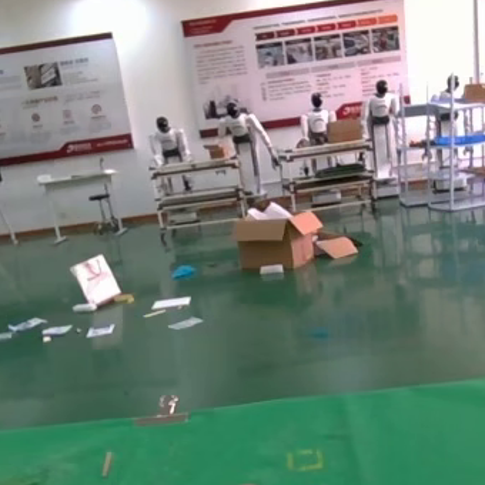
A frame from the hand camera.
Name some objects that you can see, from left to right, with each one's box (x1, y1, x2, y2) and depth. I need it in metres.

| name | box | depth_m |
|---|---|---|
| white small desk | [37, 168, 127, 244] | 6.630 |
| metal binder clip | [134, 395, 190, 427] | 0.770 |
| white humanoid robot | [150, 117, 193, 195] | 6.736 |
| white humanoid robot | [218, 101, 280, 197] | 6.753 |
| flattened brown cardboard box | [233, 211, 322, 270] | 4.161 |
| white humanoid robot | [301, 93, 337, 146] | 6.794 |
| white humanoid robot | [362, 80, 399, 183] | 6.641 |

